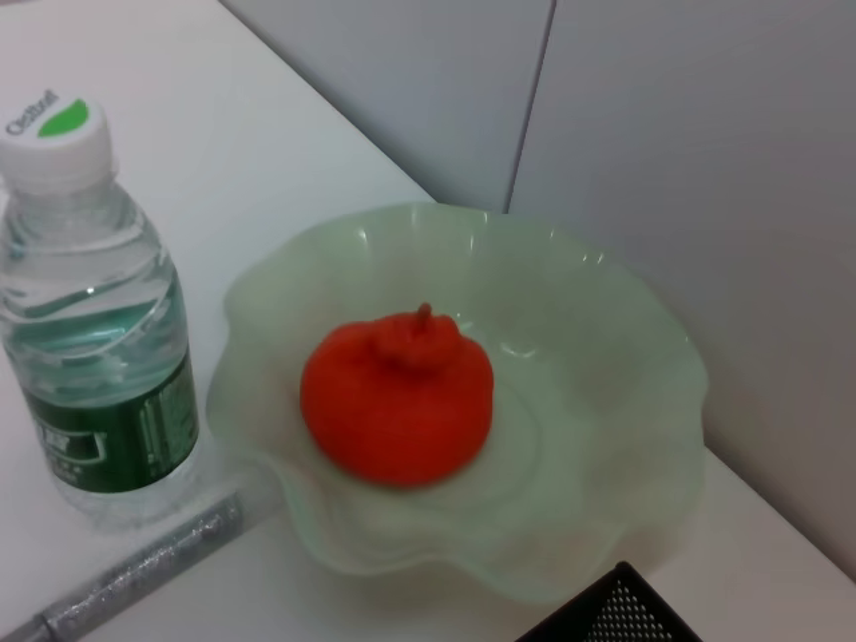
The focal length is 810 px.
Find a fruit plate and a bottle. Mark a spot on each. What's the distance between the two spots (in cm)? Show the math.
Fruit plate: at (590, 462), depth: about 37.7 cm
Bottle: at (94, 324), depth: about 25.7 cm
Difference across the image: about 19.0 cm
Depth difference = 37.7 - 25.7 = 12.0 cm
Total distance = sqrt(difference across the image^2 + depth difference^2) = sqrt(19.0^2 + 12.0^2) = 22.5 cm
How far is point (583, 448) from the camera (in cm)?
38.4
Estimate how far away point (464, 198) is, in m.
0.512
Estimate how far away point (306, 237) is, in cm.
38.7
